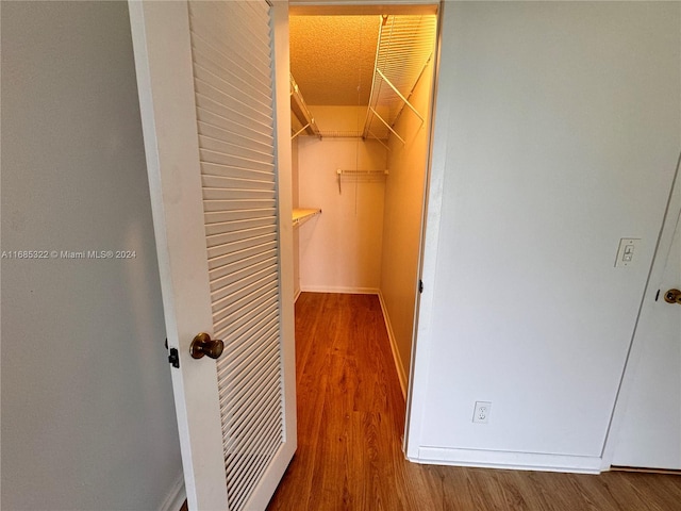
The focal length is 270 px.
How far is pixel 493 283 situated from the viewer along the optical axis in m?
1.25

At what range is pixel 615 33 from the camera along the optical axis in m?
1.02

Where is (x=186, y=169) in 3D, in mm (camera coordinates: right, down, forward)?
(-370, -206, 652)

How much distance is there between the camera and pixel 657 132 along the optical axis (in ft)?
3.52

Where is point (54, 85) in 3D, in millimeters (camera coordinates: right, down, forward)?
(-696, -413, 660)

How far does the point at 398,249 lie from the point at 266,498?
1935 millimetres

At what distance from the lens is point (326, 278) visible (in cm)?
399

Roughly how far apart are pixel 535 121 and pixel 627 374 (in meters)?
1.25

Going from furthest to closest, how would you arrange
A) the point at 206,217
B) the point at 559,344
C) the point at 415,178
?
1. the point at 415,178
2. the point at 559,344
3. the point at 206,217

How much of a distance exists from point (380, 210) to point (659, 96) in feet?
9.06

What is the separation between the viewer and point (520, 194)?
3.81 feet

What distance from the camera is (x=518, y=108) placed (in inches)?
43.0

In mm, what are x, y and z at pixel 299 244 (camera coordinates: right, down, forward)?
(-583, -159, 3857)

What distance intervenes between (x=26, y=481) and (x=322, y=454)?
1192 millimetres

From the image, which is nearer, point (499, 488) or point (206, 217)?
point (206, 217)

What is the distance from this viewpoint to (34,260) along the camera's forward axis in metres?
0.64

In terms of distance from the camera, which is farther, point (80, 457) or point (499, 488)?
point (499, 488)

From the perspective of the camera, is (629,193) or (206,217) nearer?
(206,217)

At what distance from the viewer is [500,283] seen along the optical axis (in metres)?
1.25

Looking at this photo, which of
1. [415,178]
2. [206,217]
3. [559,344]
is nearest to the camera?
[206,217]

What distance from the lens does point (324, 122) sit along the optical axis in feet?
11.4

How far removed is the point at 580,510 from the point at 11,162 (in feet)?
7.73

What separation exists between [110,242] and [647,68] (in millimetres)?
2002
